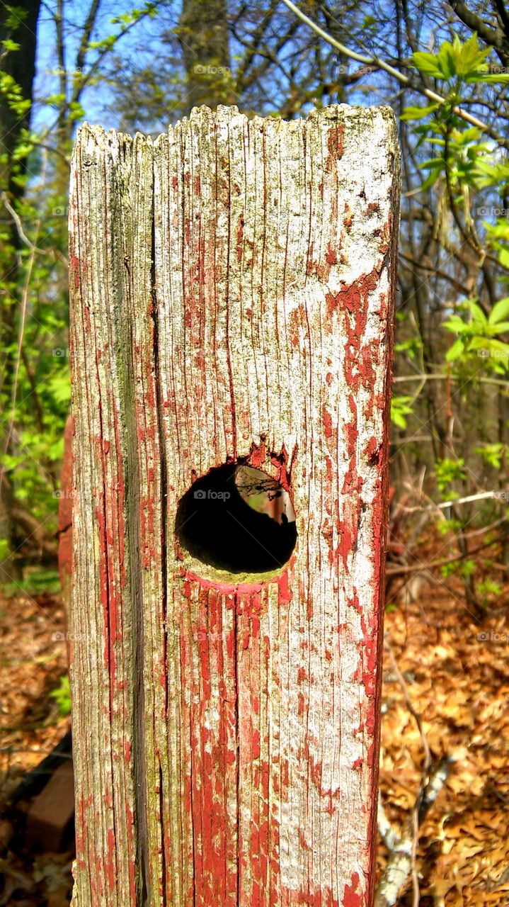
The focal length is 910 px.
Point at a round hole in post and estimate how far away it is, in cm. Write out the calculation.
Pixel: (236, 524)
Opposite edges: (178, 504), (294, 544)
Span in pixels = √((294 − 178)² + (544 − 504)²) = 123 px
Physical span ≈ 4.2 cm
Depth = focal length × physical span / span in pixels = 910 × 4.2 / 123 = 31.1 cm
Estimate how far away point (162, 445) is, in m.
0.274
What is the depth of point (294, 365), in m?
0.258
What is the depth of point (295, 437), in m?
0.261
